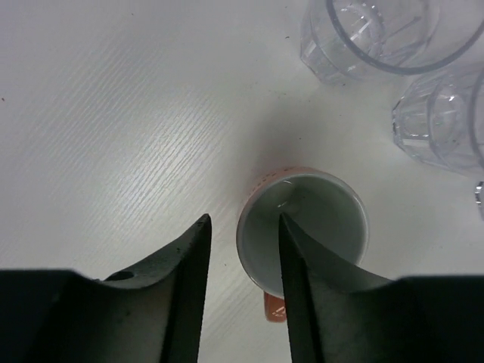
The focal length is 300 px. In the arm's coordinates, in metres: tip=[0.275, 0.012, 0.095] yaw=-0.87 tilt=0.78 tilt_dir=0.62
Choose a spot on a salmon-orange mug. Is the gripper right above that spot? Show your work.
Salmon-orange mug: at (333, 226)
Going straight down, the gripper lands at: (242, 219)
Offset right in the picture ~ 0.056 m
Offset up in the picture ~ -0.011 m
Picture right, in the arm's axes = (cos(yaw), sin(yaw)) = (cos(-0.87), sin(-0.87)) = (0.645, -0.764)
Picture up, in the arm's axes = (-sin(yaw), cos(yaw)) = (0.764, 0.645)
Move = offset right * picture right + offset up * picture up = 0.056 * (0.645, -0.764) + (-0.011) * (0.764, 0.645) = (0.028, -0.050) m
Goal = tip + move = (0.275, 0.012) + (0.028, -0.050) = (0.303, -0.038) m
Length of the move = sqrt(0.028**2 + (-0.050)**2) = 0.057 m
Lined up (within 0.02 m)? 0.057 >= 0.02, so no
